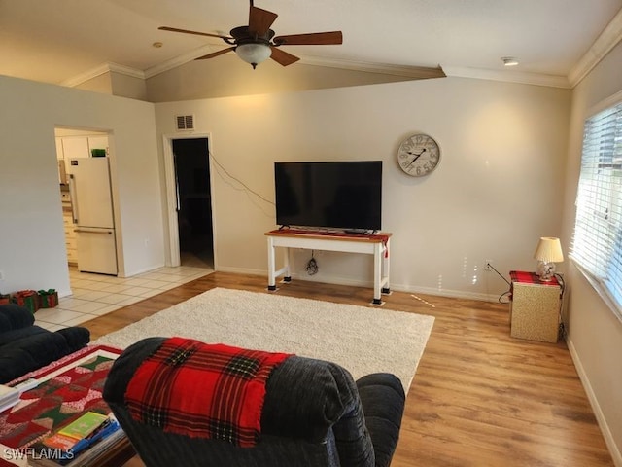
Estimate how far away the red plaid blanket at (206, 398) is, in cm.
95.8
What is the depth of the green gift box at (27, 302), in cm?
423.8
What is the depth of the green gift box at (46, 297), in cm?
441.4
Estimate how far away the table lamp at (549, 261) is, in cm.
344.9
